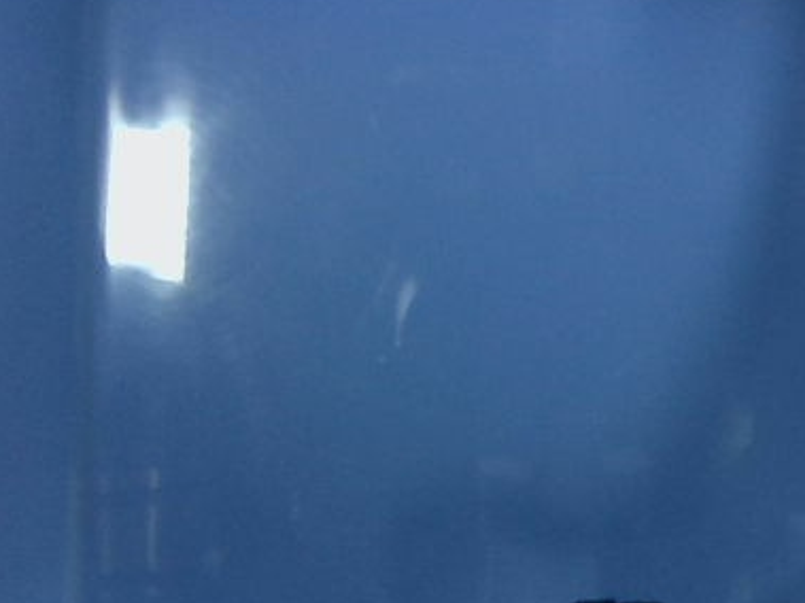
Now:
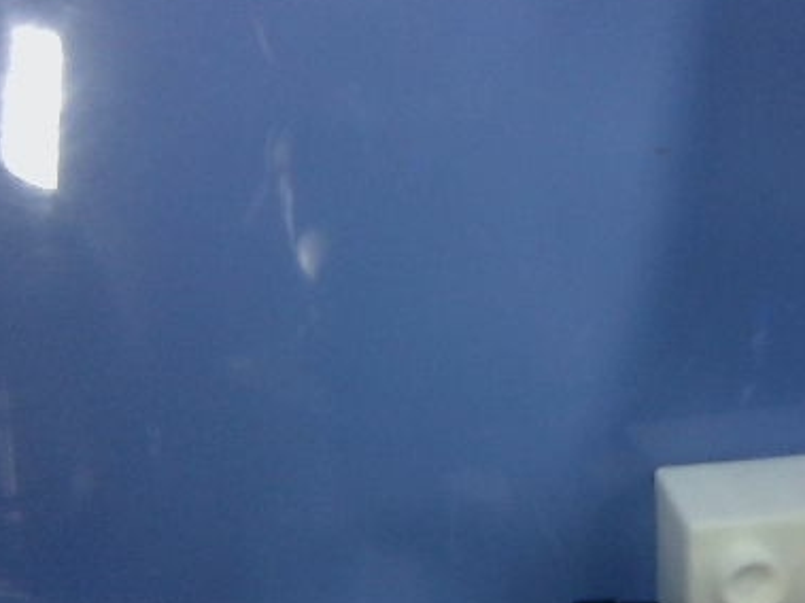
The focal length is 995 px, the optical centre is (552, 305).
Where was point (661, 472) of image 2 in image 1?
out of view
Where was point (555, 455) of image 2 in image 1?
[732, 543]
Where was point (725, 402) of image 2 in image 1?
out of view
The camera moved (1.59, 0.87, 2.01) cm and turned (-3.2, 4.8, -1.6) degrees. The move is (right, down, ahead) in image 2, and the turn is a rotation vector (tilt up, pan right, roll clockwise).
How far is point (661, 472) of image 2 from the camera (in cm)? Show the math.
Same point in image 1: out of view, so can't triangulate
Depth by eye ≈ 16.5 cm
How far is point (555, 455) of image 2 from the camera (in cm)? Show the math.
Same point in image 1: (732, 543)
Lens distortion: small
Corrected for the turn = (732, 543) rotated by (3.2, -4.8, 1.6) degrees = (640, 486)
Parallax in x = 640 − 555 = 85 px
Pixels from centre = 640 − 552 = 88 px
Depth = (focal length × move right − pixels from centre × move ahead) / parallax = (995 × 1.59 − 88 × 2.01) / 85 = (1582.05 − 176.88) / 85 = 1405.17 / 85 = 16.5 cm
